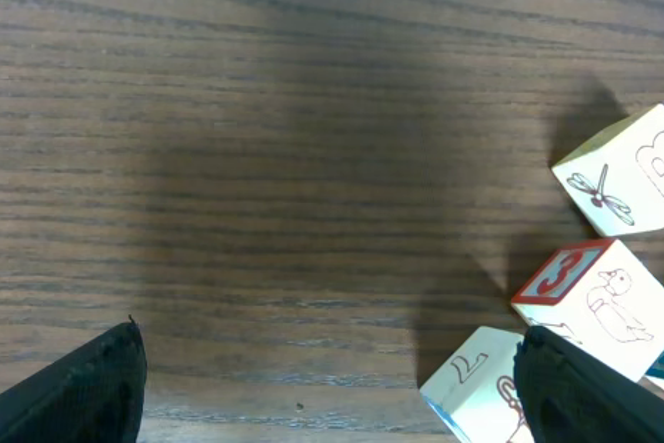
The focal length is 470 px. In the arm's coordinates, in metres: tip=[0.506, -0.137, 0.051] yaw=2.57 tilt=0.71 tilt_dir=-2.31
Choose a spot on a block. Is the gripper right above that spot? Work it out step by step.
Block: at (637, 173)
Spot straight below the gripper: (304, 332)
Gap right in the image: about 0.100 m
Gap up in the image: about 0.049 m
Image right, in the arm's axes = (cos(yaw), sin(yaw)) = (cos(2.57), sin(2.57)) = (-0.841, 0.541)
Image up, in the arm's axes = (-sin(yaw), cos(yaw)) = (-0.541, -0.841)
Move = gap right * image right + gap up * image up = 0.100 * (-0.841, 0.541) + 0.049 * (-0.541, -0.841) = (-0.111, 0.013) m
Target = tip + move = (0.506, -0.137) + (-0.111, 0.013) = (0.395, -0.124) m
Length of the move = sqrt((-0.111)^2 + 0.013^2) = 0.112 m
Lined up (within 0.02 m)? 0.112 >= 0.02, so no
